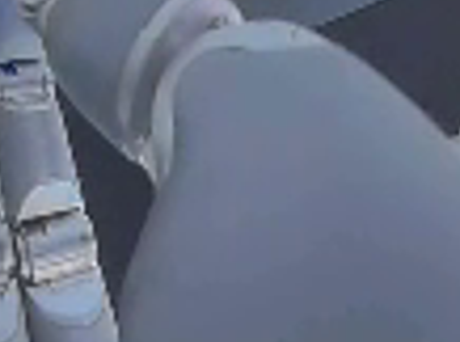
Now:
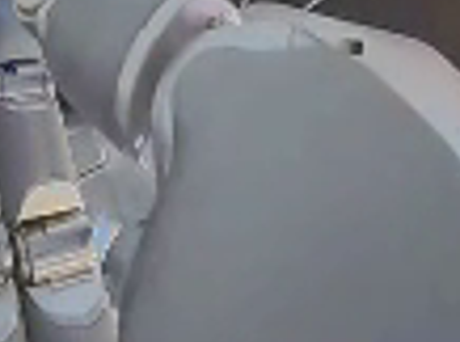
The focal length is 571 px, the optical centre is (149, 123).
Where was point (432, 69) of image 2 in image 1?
out of view
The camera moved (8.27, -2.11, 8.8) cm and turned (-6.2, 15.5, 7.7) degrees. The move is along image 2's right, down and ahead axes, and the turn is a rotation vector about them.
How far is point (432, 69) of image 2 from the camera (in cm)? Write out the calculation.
Match in image 1: out of view, so can't triangulate
Depth by eye: about 38.0 cm
